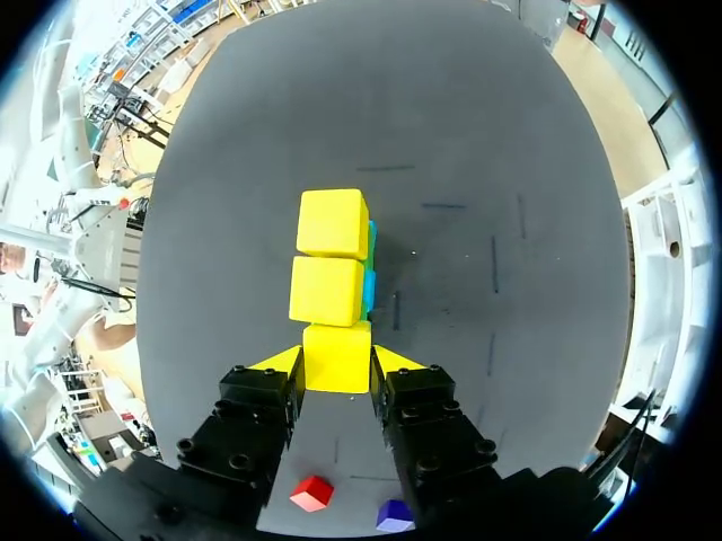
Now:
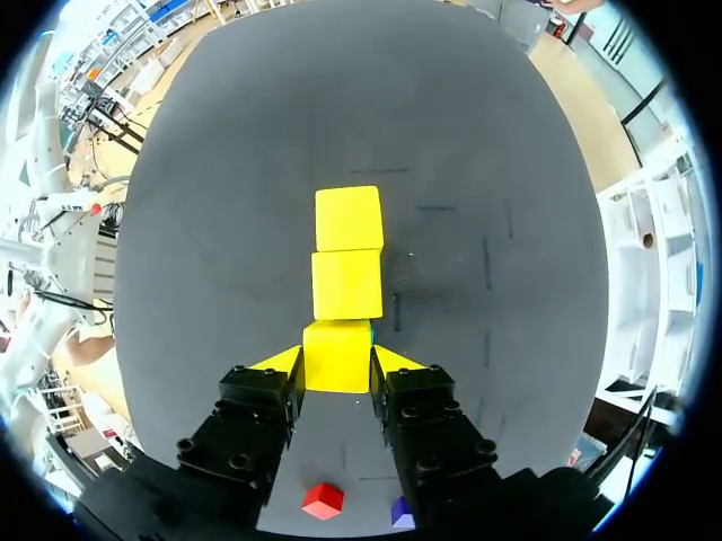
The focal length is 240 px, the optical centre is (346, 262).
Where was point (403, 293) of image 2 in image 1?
[404, 292]
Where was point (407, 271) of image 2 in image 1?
[412, 269]
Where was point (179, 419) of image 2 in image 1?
[192, 406]
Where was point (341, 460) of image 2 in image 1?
[336, 454]
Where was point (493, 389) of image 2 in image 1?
[496, 397]
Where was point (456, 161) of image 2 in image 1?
[467, 158]
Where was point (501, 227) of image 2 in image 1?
[513, 226]
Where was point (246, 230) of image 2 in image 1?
[259, 225]
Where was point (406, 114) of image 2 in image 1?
[417, 111]
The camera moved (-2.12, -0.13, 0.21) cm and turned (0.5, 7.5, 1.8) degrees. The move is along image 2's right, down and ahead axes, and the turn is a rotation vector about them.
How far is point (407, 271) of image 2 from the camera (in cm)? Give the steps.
Same point in image 1: (412, 269)
Lens distortion: small
With the camera's turn undone = (412, 269) rotated by (-0.5, -7.5, -1.8) degrees = (379, 269)
Disparity in x = 379 - 407 = -28 px
Pixels from centre = 379 - 346 = 33 px
Depth = (focal length * move right - pixels from centre * move ahead) / disparity = (240 * (-2.12) - 33 * 0.21) / (-28) = (-508.8 - 6.93) / (-28) = -515.73 / (-28) = 18.4 cm
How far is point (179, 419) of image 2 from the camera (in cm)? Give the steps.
Same point in image 1: (192, 406)
Lens distortion: too large to triangulate
Depth: about 19.0 cm
